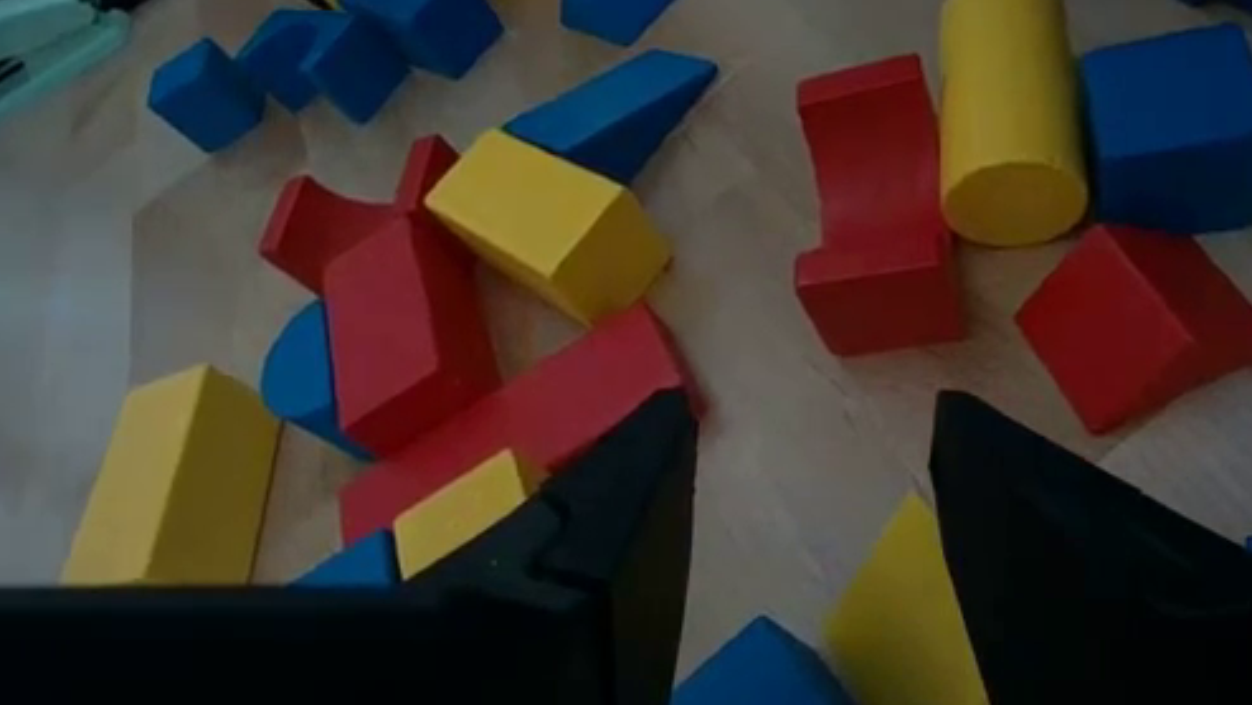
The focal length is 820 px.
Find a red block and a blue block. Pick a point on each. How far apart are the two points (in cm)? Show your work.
Red block: pixel (1139, 323), depth ≈ 14.8 cm
Blue block: pixel (1179, 105), depth ≈ 15.5 cm
Offset in the image plane ≈ 4.2 cm
Depth offset = 15.5 − 14.8 = 0.7 cm
Straight-line distance = √(offset in the image plane² + depth offset²) = √(4.2² + 0.7²) = 4.3 cm
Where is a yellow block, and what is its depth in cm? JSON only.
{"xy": [181, 485], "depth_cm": 20.5}
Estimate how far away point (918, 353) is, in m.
0.181
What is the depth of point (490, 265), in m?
0.247
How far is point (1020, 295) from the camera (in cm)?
17.9
